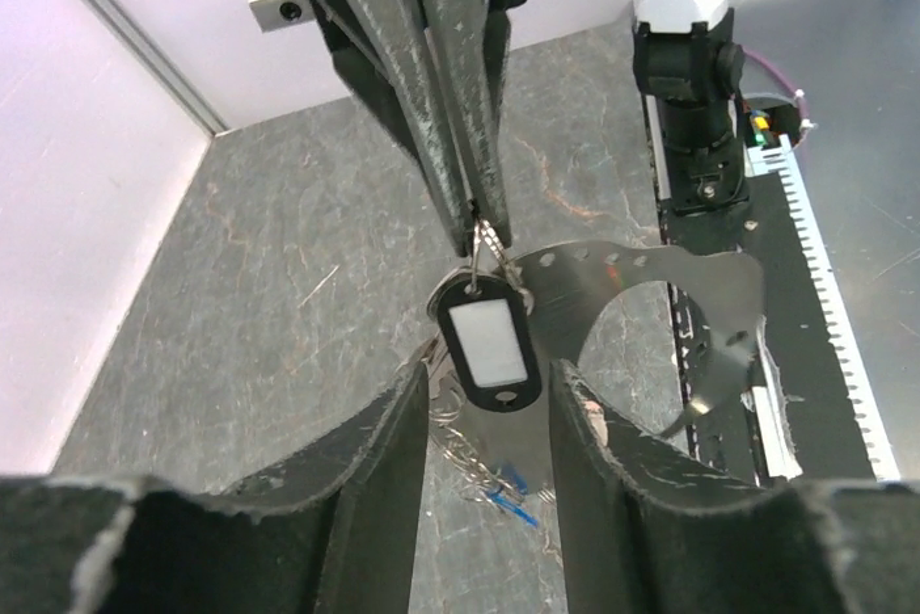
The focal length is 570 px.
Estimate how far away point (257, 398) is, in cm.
60.3
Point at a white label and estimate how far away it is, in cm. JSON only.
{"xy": [482, 318], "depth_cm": 13.6}
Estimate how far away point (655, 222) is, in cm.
55.7
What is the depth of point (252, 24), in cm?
84.1
